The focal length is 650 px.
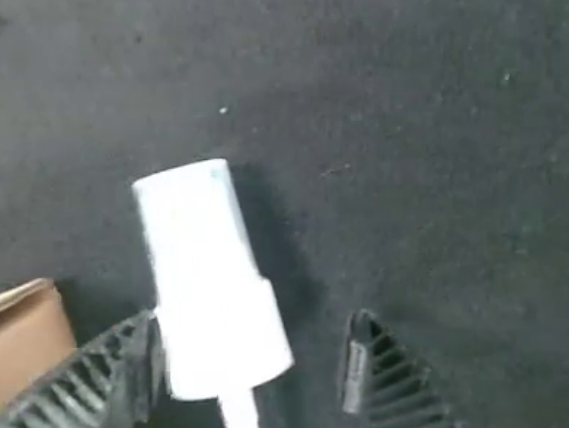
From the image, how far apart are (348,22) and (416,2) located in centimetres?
1.4

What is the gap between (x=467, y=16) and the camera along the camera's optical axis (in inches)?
5.61

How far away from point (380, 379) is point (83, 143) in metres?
0.090

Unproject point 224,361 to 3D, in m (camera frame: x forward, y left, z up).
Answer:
(0.121, 0.011, -0.028)

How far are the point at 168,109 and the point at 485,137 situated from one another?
0.070 meters

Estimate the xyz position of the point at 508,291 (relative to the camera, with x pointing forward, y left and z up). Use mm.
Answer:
(147, -48, -17)

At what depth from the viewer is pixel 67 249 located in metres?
0.156

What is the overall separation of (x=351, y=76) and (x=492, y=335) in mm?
64

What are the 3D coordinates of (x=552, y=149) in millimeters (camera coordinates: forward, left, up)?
(144, -56, 13)

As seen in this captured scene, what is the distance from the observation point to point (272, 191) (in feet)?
0.491

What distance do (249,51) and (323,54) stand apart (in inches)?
0.64

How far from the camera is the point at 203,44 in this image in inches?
5.86

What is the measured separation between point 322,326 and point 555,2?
0.273 feet

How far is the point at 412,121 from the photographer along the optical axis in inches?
5.73

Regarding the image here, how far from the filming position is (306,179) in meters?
0.148

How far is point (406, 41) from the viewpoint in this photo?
14.4 cm

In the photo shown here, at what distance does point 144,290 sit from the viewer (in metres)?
0.154

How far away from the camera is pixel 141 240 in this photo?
0.501ft
